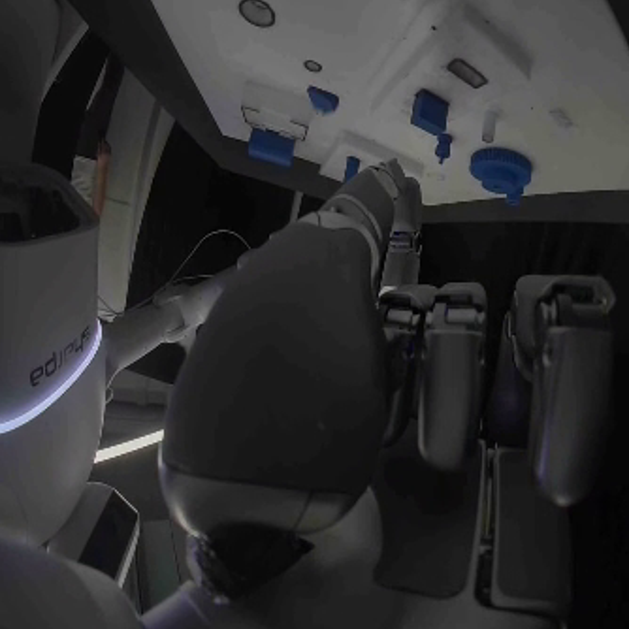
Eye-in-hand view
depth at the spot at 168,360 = 135.1cm
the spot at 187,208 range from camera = 124.6cm
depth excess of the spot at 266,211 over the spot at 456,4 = 126.5cm
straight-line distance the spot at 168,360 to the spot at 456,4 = 160.5cm
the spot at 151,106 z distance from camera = 116.0cm
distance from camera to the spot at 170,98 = 26.0cm
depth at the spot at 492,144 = 15.7cm
